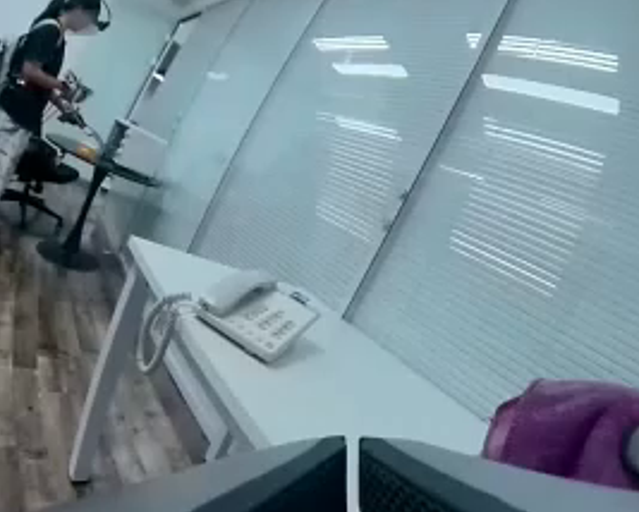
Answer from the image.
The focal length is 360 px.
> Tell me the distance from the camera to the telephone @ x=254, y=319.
Around 61.5 centimetres
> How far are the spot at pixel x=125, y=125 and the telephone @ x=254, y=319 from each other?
Around 208.2 centimetres
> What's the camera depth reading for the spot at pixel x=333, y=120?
Around 142.0 centimetres
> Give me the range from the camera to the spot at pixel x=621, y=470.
Around 12.4 centimetres
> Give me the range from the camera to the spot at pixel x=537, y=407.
Around 16.5 centimetres
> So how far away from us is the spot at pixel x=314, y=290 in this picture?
Around 124.0 centimetres
